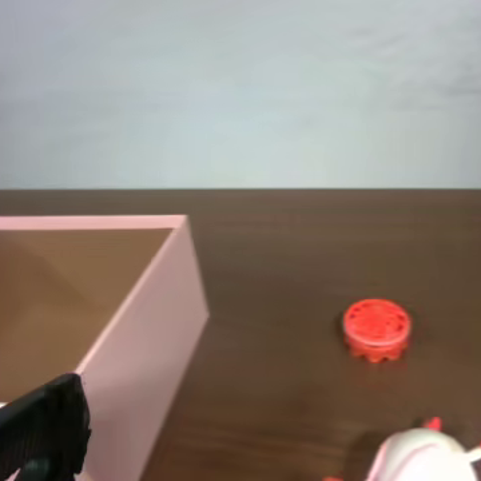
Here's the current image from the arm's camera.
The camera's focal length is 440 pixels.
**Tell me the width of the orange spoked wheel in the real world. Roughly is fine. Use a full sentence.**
A grasp on the orange spoked wheel requires a jaw opening of about 5 centimetres.

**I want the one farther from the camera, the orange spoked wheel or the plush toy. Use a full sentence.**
Between the plush toy and the orange spoked wheel, the one that lies farther from the camera is the orange spoked wheel.

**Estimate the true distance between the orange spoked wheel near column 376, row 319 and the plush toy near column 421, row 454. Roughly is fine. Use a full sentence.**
The direct distance between the orange spoked wheel near column 376, row 319 and the plush toy near column 421, row 454 works out to 14 centimetres.

